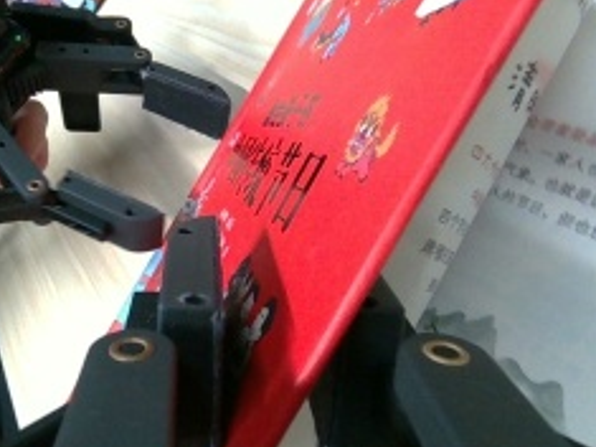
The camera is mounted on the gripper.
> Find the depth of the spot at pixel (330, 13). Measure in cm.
18.1cm
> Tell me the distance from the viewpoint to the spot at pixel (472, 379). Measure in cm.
6.6cm
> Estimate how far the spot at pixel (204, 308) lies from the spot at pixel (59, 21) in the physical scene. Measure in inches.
8.1in
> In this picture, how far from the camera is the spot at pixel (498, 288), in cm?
15.5cm
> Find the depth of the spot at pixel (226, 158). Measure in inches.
7.9in
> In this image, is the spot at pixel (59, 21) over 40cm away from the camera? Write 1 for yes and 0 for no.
0
